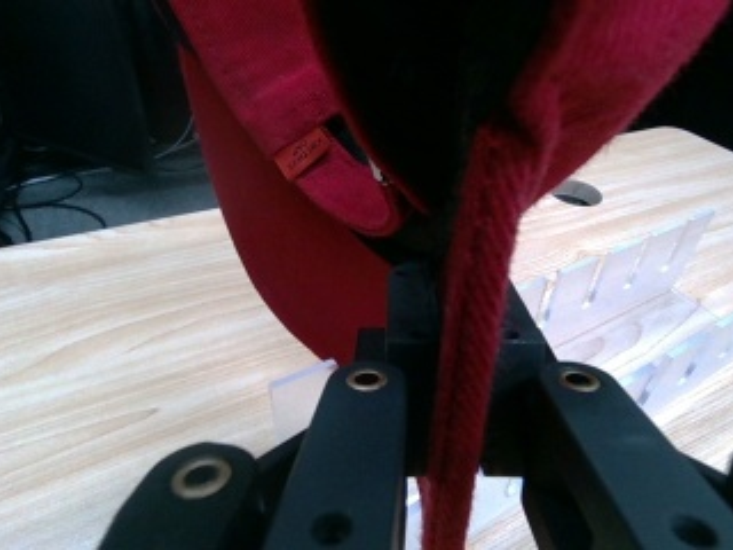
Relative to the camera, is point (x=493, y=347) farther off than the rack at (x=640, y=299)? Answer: No
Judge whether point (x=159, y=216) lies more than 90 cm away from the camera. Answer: Yes
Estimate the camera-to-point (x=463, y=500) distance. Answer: 7.5 cm
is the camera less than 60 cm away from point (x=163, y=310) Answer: Yes
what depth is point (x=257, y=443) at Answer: 23.9 cm
